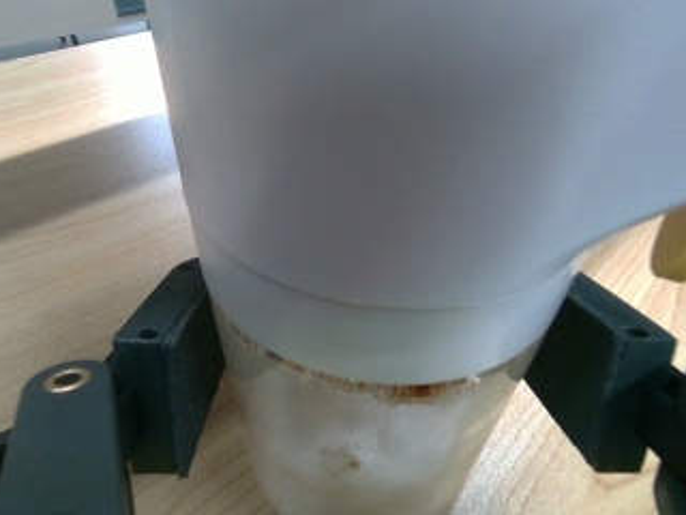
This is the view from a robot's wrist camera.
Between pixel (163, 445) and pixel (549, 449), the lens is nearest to pixel (163, 445).
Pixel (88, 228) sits 21.0 centimetres from the camera.
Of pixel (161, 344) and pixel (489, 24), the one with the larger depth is pixel (161, 344).
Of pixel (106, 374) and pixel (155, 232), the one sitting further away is pixel (155, 232).
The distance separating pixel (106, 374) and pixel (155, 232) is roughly 15.8 centimetres.
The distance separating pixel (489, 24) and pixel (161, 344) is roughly 5.7 centimetres.
